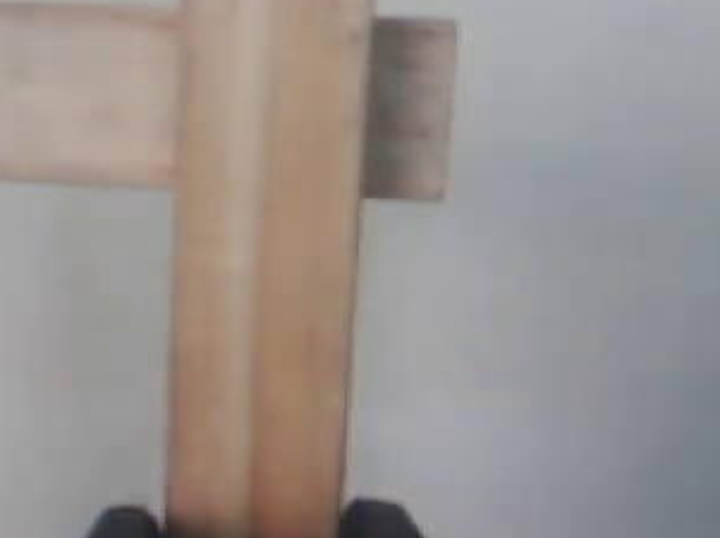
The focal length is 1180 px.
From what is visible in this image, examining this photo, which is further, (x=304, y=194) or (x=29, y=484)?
(x=29, y=484)

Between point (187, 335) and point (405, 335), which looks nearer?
point (187, 335)

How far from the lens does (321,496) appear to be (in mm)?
96

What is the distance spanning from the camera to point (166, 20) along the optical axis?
0.322ft

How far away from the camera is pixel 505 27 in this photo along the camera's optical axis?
0.233m

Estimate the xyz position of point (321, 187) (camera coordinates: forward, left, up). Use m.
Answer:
(0.093, 0.003, 0.006)

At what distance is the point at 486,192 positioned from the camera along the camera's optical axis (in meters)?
0.234

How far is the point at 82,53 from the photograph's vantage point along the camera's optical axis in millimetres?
98

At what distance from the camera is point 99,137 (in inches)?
3.89

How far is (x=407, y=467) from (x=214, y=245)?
149 mm

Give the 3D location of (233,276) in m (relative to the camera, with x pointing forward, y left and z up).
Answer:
(0.093, 0.010, -0.001)

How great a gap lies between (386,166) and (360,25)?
1.5 centimetres

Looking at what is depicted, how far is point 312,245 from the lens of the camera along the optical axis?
3.67 inches

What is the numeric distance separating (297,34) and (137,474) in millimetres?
170

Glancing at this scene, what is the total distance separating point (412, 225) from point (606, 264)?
40mm

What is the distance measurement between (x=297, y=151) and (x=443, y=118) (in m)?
0.016

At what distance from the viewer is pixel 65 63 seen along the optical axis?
98 mm

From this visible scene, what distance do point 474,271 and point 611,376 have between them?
0.115 ft

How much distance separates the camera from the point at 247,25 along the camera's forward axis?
90 mm

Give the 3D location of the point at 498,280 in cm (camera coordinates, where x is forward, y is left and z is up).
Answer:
(23.5, -2.7, -0.2)

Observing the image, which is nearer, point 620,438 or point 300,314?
point 300,314
